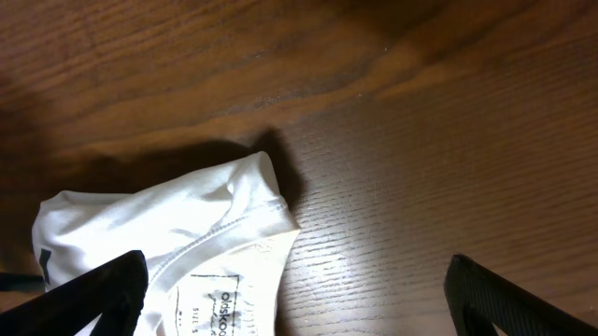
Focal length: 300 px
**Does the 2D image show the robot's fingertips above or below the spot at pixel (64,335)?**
above

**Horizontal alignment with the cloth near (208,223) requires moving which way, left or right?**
left

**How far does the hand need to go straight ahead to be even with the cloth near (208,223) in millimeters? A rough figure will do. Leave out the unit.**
79

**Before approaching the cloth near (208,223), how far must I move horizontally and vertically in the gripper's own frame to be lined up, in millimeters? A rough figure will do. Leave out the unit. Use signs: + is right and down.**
-53, 35

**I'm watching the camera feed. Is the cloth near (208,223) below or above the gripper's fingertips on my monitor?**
above

